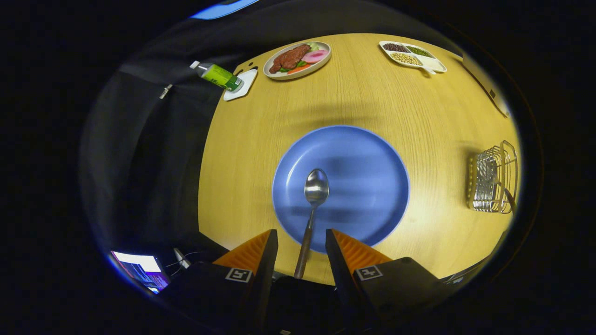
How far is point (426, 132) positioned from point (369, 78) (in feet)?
0.55

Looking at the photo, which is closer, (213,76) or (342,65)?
(342,65)

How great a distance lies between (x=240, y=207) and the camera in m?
0.32

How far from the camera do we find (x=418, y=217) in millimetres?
170

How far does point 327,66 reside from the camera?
0.27 m

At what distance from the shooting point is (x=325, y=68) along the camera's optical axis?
10.81 inches

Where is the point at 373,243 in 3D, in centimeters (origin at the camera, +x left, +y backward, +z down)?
(-9.8, -17.2, 10.9)

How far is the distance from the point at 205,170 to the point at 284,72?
408 mm

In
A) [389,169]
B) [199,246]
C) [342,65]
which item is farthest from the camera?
[199,246]

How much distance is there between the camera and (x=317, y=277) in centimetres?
23.3

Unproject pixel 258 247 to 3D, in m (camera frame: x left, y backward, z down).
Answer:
(0.034, -0.105, 0.068)

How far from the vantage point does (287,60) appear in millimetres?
296

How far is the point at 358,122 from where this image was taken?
9.11 inches

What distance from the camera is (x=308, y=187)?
0.24 m

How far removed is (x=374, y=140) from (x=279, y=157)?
6.95 inches

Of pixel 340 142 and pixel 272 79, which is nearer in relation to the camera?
pixel 340 142

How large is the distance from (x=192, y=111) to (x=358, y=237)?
94.9 cm

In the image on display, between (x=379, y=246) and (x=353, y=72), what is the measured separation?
15.03 inches

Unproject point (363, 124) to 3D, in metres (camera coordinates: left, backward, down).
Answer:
(-0.104, -0.227, -0.093)

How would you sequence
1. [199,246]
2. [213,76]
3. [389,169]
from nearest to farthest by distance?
[389,169] → [213,76] → [199,246]

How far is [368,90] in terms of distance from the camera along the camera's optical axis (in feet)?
0.74

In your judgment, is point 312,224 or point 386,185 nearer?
point 386,185

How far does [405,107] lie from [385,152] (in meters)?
0.11
